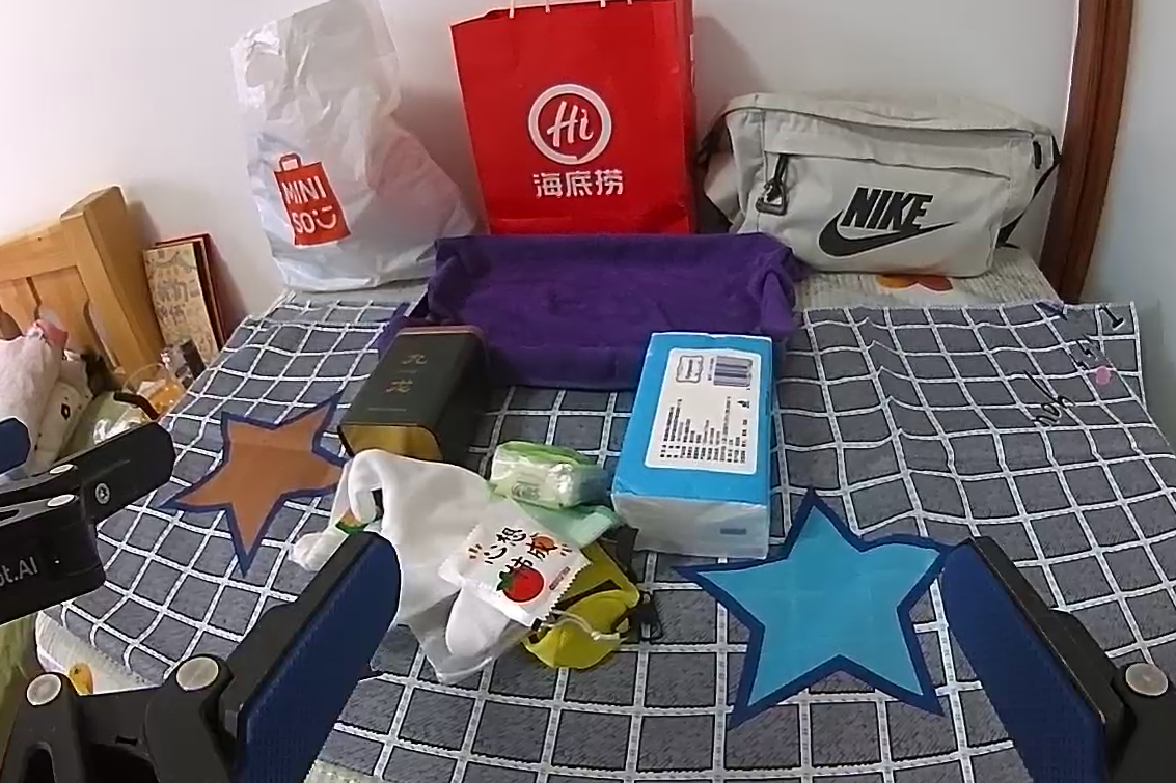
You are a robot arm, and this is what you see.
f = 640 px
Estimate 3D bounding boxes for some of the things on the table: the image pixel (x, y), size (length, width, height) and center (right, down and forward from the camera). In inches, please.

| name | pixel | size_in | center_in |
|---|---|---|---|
| blue white box | [691, 475] | [5.7, 3.5, 2.3] | [2.9, 1.4, 16.2] |

